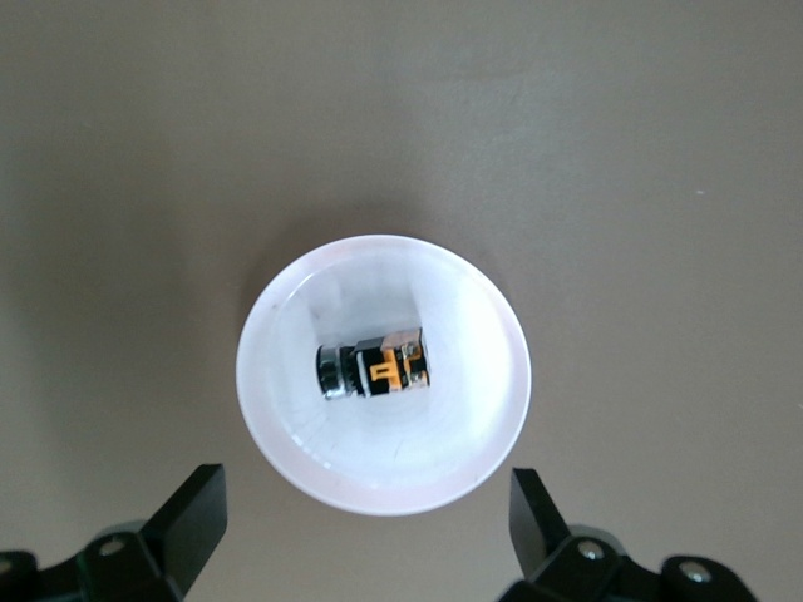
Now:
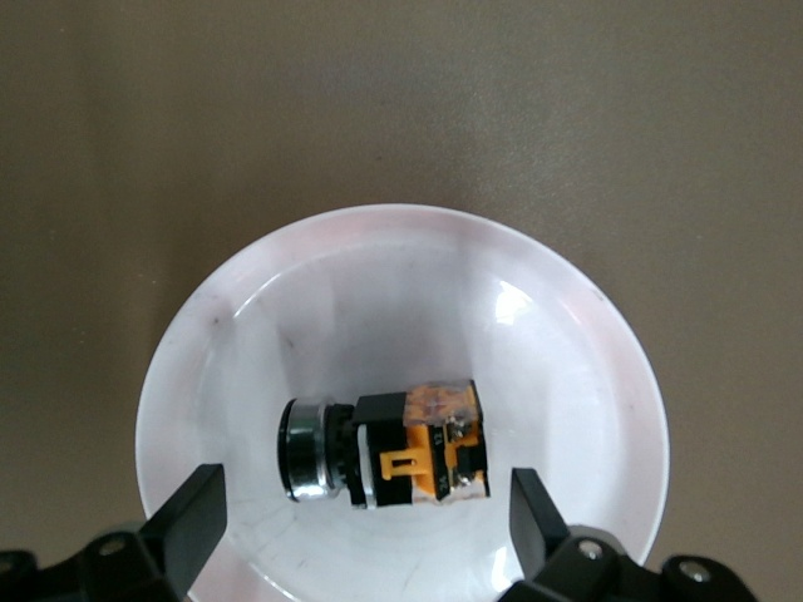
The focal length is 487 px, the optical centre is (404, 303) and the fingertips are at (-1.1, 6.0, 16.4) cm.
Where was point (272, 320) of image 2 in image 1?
[306, 302]
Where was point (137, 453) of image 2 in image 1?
[238, 388]
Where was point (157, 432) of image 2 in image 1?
[247, 372]
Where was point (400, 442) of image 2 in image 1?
[380, 360]
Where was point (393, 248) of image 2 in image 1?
[370, 257]
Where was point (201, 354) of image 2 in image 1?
[267, 326]
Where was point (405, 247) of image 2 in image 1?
[377, 256]
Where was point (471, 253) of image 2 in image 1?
[414, 257]
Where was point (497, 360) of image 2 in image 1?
[434, 315]
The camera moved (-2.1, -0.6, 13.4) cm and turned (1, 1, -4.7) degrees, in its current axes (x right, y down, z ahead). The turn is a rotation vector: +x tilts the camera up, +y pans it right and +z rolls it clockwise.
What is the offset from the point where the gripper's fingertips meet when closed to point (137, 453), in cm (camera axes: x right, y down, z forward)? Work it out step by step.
Same point in image 1: (238, 388)
Lens distortion: small
With the camera's turn undone = (238, 388) rotated by (-1, -1, 4.7) degrees = (221, 383)
Disparity in x = 221 - 137 = 84 px
Pixels from centre = 221 - 404 = -183 px
Depth = (focal length * move right - pixels from centre * move ahead) / disparity = (487 * (-2.1) - (-183) * 13.4) / 84 = (-1022.7 - (-2452.2)) / 84 = 1429.5 / 84 = 17.0 cm
Right of the camera = (x - centre x) * depth / focal length = (137 - 404) * 17.0 / 487 = -9.3 cm
Down from the camera = (y - centre y) * depth / focal length = (453 - 303) * 17.0 / 487 = 5.2 cm
Offset = (right, down, depth) - fingertips = (-9.3, 5.2, 17.0) - (-1.1, 6.0, 16.4) = (-8.2, -0.8, 0.6) cm
Would the fingertips close on that exact spot? no
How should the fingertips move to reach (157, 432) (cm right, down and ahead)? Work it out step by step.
Same point in image 1: (247, 372)
Lens distortion: small
With the camera's turn undone = (247, 372) rotated by (-1, -1, 4.7) degrees = (232, 368)
Disparity in x = 232 - 157 = 75 px
Pixels from centre = 232 - 404 = -172 px
Depth = (focal length * move right - pixels from centre * move ahead) / disparity = (487 * (-2.1) - (-172) * 13.4) / 75 = (-1022.7 - (-2304.8)) / 75 = 1282.1 / 75 = 17.1 cm
Right of the camera = (x - centre x) * depth / focal length = (157 - 404) * 17.1 / 487 = -8.7 cm
Down from the camera = (y - centre y) * depth / focal length = (432 - 303) * 17.1 / 487 = 4.5 cm
Offset = (right, down, depth) - fingertips = (-8.7, 4.5, 17.1) - (-1.1, 6.0, 16.4) = (-7.6, -1.5, 0.7) cm
Would the fingertips close on that exact spot? no
